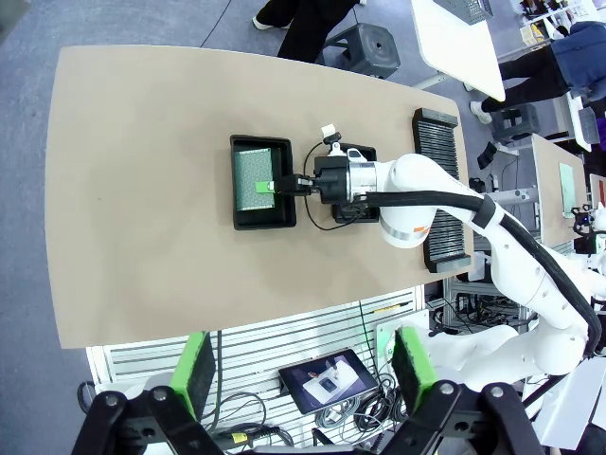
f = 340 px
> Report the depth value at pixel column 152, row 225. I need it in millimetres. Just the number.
603
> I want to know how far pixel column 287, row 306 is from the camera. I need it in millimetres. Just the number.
738
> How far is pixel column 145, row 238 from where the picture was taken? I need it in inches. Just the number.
23.4
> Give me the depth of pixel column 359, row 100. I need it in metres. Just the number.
0.852
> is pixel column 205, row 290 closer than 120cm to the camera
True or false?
true
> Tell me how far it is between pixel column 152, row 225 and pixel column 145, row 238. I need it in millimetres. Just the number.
29
